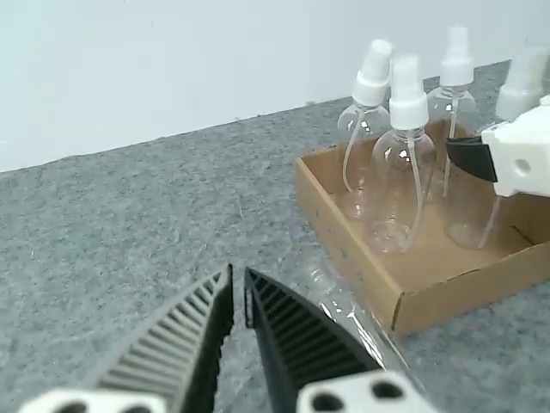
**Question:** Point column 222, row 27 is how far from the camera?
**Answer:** The depth is 0.512 m.

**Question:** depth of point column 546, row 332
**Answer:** Estimated at 0.278 m.

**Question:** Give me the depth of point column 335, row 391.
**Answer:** The camera is 0.073 m from point column 335, row 391.

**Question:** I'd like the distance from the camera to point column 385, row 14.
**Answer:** Roughly 0.542 m.

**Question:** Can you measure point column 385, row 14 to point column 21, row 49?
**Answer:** roughly 0.476 m

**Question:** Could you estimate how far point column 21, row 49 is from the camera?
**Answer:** I'd say 0.474 m.

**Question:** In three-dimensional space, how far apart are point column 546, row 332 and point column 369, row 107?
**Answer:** roughly 0.214 m

